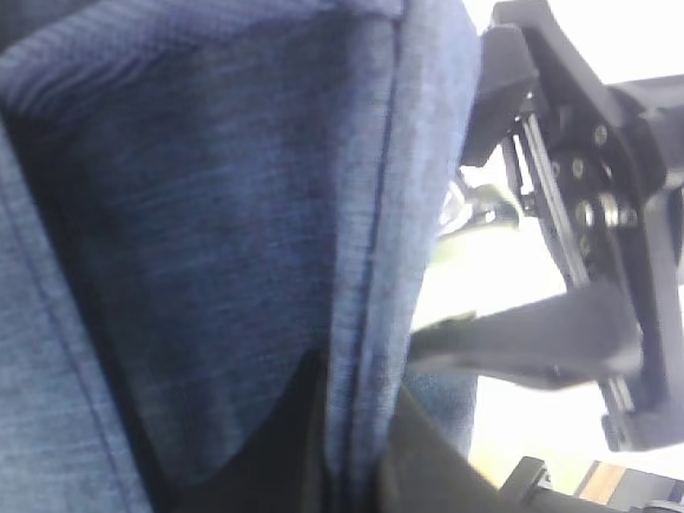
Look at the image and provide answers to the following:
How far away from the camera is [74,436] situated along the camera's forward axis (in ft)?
0.362

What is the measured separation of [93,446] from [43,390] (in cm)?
1.4

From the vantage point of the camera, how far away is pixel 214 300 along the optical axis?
11.9cm

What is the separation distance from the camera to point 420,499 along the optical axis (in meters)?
0.070

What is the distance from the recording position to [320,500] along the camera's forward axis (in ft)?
0.237

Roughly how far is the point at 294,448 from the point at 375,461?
0.037 ft

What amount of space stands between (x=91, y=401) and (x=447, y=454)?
0.223 ft

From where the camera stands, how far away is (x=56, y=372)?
10.9cm

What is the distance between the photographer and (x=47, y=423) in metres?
0.110

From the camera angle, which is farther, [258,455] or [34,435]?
[34,435]

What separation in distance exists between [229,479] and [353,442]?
0.84 inches

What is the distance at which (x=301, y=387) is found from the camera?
0.329 ft

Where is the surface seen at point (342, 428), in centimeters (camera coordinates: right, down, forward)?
(0.0, 2.7, 9.2)

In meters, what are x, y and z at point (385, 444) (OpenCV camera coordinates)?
(0.006, 0.027, 0.083)

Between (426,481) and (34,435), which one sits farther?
(34,435)

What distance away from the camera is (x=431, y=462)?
7.9 cm

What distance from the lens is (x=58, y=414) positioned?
0.110 metres

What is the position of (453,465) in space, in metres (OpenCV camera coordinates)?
(0.015, 0.028, 0.078)

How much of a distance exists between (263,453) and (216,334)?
1.71 inches
